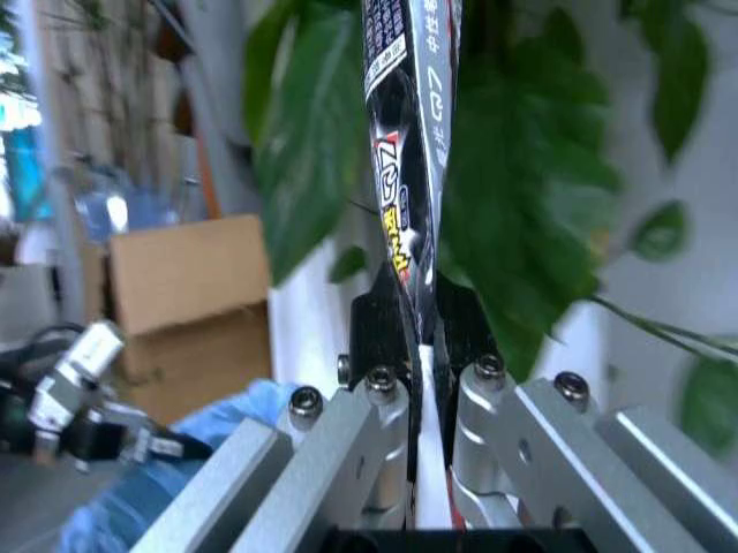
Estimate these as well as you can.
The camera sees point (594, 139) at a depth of 328 mm.
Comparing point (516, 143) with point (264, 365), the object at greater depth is point (264, 365).
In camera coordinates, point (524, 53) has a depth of 376 mm.
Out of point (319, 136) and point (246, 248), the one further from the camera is point (246, 248).
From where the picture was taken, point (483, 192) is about 386 mm away.
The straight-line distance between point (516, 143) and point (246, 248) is 717 mm.
